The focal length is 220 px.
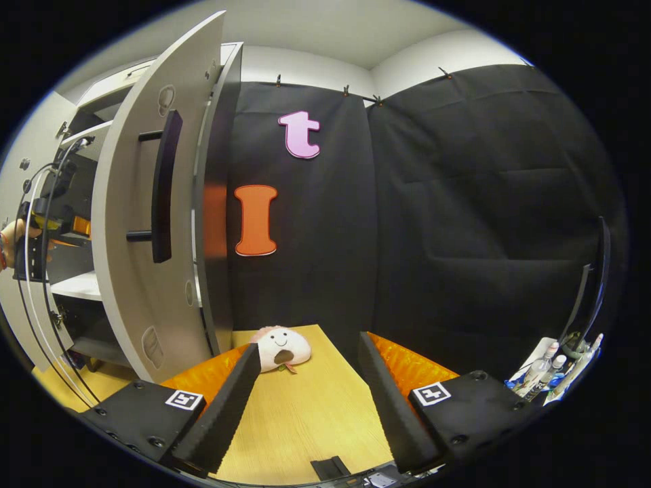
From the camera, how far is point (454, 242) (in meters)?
0.707

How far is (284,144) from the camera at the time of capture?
822mm

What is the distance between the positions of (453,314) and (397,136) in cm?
90.3

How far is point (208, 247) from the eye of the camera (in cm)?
36.4

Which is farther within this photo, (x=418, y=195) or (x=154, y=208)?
(x=418, y=195)

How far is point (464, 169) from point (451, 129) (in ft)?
0.648

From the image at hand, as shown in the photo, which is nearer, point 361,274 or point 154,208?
point 154,208

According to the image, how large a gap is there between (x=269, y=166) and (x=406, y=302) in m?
0.876

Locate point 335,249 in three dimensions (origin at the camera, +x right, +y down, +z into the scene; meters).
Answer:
(0.043, 0.028, 0.932)

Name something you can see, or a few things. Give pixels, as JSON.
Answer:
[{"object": "pale wooden table", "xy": [309, 414]}]

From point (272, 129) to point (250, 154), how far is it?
6.76 inches

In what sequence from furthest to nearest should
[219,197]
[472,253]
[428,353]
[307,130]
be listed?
[307,130], [428,353], [472,253], [219,197]

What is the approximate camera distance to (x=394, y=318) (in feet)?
3.033

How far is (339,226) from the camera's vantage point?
36.66 inches

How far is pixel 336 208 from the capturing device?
922 mm

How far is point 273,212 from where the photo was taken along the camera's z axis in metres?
0.827

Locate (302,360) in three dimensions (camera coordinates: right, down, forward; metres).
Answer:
(-0.065, 0.433, 0.612)

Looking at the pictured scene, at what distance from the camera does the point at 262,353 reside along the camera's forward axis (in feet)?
1.792
